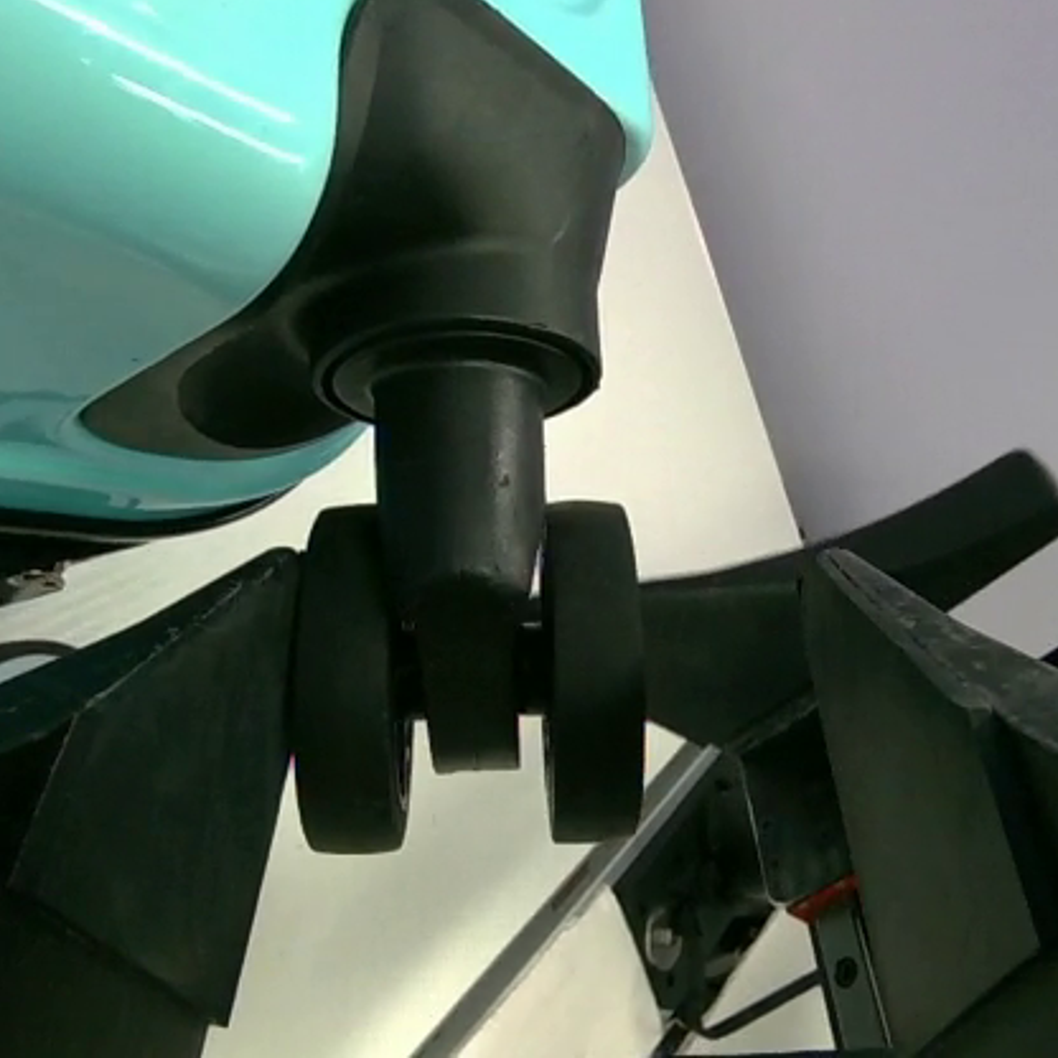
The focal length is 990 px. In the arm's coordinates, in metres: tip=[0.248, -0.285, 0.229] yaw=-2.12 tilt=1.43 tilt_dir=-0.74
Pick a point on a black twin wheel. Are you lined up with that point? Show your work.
Black twin wheel: pixel (596, 677)
Spot straight below the gripper: (555, 565)
Gap right in the picture ≈ 0.003 m
Gap up in the picture ≈ -0.017 m
Picture right, in the arm's axes = (cos(yaw), sin(yaw)) = (cos(-2.12), sin(-2.12)) = (-0.522, -0.853)
Picture up, in the arm's axes = (-sin(yaw), cos(yaw)) = (0.853, -0.522)
Move = gap right * picture right + gap up * picture up = 0.003 * (-0.522, -0.853) + (-0.017) * (0.853, -0.522) = (-0.016, 0.006) m
Target = tip + move = (0.248, -0.285) + (-0.016, 0.006) = (0.232, -0.279) m
Length of the move = sqrt((-0.016)^2 + 0.006^2) = 0.017 m
Lined up (within 0.02 m)? 0.017 < 0.02, so yes
